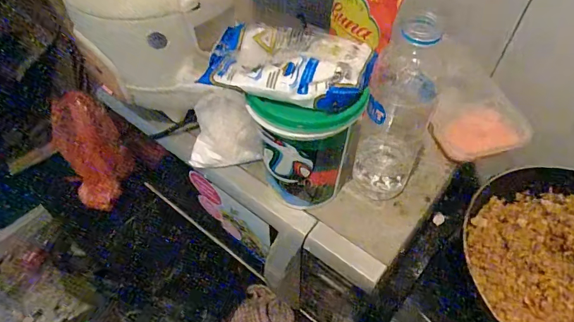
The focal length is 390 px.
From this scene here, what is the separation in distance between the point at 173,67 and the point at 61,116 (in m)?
0.165

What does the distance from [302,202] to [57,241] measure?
0.783 ft

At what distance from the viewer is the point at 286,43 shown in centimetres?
34.8

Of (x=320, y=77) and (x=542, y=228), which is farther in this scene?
(x=542, y=228)

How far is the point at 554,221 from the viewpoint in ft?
1.698

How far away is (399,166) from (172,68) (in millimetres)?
279

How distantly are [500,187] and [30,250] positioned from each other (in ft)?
1.898

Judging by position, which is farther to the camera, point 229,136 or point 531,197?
point 531,197

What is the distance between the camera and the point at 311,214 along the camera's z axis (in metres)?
0.435

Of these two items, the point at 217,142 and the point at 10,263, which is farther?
the point at 217,142

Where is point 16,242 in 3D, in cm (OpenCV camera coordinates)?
(-19.5, 5.9, 28.0)

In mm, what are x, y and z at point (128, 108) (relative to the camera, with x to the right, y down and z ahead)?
(-191, -63, 470)

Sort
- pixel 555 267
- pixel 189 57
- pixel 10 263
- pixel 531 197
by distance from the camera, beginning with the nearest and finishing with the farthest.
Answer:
pixel 10 263 → pixel 189 57 → pixel 555 267 → pixel 531 197

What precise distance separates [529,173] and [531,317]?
0.656 ft

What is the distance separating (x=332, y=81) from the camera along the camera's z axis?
306mm

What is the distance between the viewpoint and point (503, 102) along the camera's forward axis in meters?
0.515

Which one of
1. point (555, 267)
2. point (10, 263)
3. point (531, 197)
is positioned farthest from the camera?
point (531, 197)

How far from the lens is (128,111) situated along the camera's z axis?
472mm

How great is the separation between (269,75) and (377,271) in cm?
22.8

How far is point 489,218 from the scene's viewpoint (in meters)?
0.528

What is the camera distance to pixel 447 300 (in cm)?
50.7

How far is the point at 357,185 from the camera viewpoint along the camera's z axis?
0.456 meters

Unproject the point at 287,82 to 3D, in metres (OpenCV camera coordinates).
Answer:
(0.001, -0.062, 0.308)
